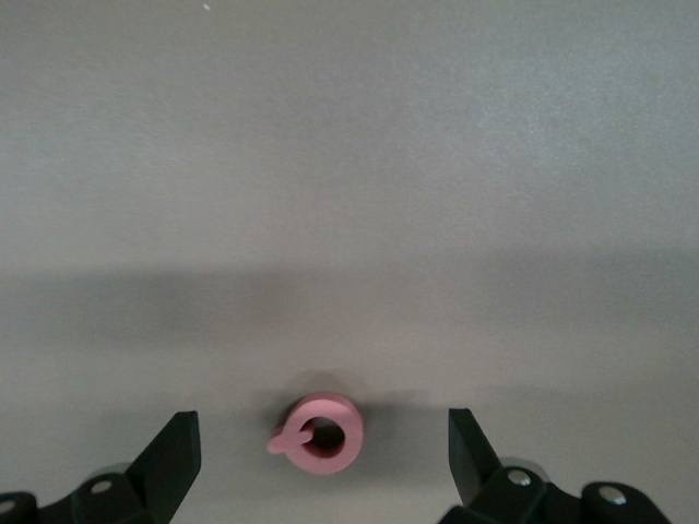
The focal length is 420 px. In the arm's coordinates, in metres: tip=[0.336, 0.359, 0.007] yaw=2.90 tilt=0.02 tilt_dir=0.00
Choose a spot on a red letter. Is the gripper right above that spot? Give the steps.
Red letter: pixel (342, 450)
Spot straight below the gripper: (325, 408)
Error right in the image ≈ 0.006 m
Error up in the image ≈ -0.018 m
Image right, in the arm's axes = (cos(yaw), sin(yaw)) = (cos(2.90), sin(2.90)) = (-0.971, 0.239)
Image up, in the arm's axes = (-sin(yaw), cos(yaw)) = (-0.239, -0.971)
Move = error right · image right + error up · image up = 0.006 · (-0.971, 0.239) + (-0.018) · (-0.239, -0.971) = (-0.002, 0.019) m
Goal = tip + move = (0.336, 0.359) + (-0.002, 0.019) = (0.334, 0.378) m
Length of the move = √((-0.002)² + 0.019²) = 0.019 m
Lined up (within 0.02 m)? 0.019 < 0.02, so yes
